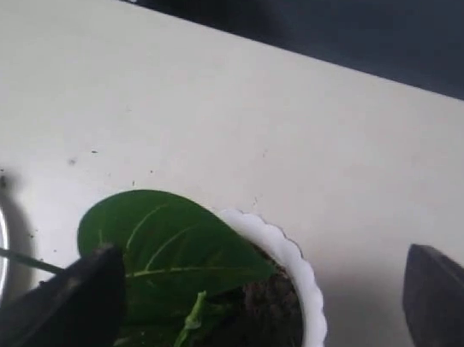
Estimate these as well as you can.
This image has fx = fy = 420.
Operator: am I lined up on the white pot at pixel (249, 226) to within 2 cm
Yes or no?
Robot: No
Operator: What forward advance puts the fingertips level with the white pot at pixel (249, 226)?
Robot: Roughly 11.3 cm
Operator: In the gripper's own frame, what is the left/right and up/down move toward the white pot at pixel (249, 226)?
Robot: 0.9 cm left / 4.8 cm down
